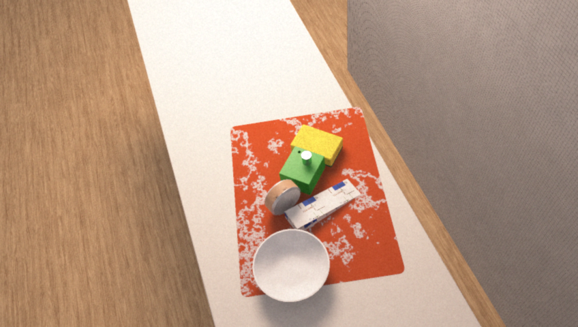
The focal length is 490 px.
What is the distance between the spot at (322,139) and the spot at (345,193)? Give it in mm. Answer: 150
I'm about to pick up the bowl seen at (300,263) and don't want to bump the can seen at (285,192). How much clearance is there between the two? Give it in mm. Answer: 51
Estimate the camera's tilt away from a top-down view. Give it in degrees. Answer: 35
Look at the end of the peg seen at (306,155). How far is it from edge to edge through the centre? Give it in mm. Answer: 23
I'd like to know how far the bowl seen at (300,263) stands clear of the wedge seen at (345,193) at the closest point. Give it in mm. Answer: 12
